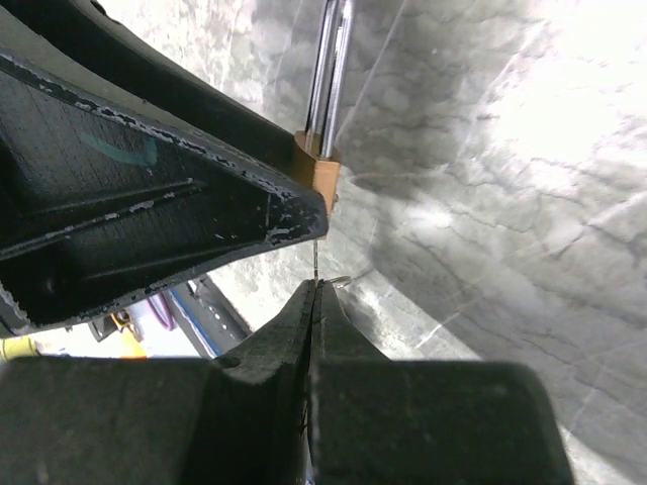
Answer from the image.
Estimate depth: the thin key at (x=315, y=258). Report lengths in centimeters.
18.6 centimeters
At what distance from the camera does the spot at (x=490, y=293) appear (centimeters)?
12.1 centimeters
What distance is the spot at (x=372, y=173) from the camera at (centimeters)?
14.1 centimeters
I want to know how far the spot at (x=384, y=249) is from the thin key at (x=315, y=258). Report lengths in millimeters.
45 millimeters
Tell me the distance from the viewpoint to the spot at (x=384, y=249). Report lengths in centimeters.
15.1 centimeters
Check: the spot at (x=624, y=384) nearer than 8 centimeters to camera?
no
